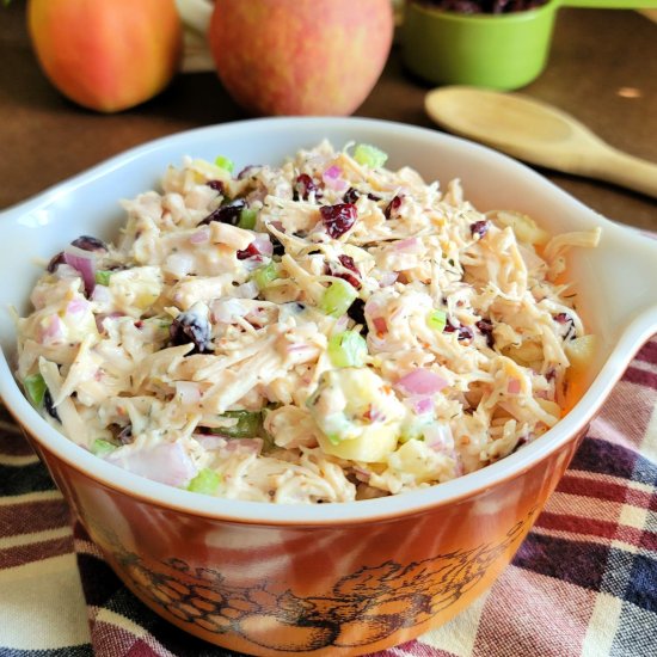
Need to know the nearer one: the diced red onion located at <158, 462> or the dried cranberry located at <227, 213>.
the diced red onion
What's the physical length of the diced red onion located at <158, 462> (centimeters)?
2 cm
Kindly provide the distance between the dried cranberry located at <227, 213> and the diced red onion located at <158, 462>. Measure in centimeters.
9 cm
